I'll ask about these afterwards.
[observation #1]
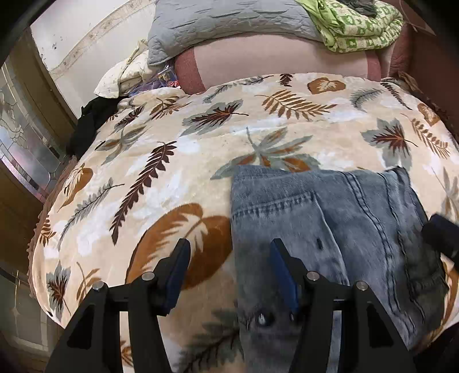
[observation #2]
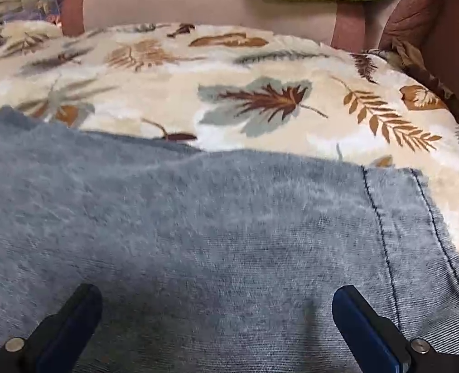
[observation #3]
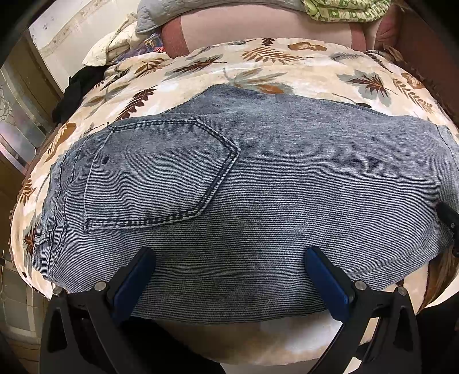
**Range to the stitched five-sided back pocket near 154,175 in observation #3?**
around 0.125m

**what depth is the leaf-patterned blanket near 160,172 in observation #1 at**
around 0.290m

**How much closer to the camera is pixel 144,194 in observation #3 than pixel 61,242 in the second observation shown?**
0.022m

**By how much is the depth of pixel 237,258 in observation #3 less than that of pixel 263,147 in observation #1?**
0.170m

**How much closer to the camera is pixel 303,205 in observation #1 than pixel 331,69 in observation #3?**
0.089m

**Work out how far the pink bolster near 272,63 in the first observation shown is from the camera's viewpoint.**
around 0.437m

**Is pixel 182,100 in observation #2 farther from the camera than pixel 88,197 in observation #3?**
yes

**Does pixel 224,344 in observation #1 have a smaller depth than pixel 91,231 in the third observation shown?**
no

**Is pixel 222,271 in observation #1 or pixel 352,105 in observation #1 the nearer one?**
pixel 222,271 in observation #1

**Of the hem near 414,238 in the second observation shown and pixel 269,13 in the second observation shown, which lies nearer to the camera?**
the hem near 414,238 in the second observation shown

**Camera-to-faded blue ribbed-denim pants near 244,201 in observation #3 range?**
around 0.114m

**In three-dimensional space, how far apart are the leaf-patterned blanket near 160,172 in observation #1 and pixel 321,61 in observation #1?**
around 0.596m

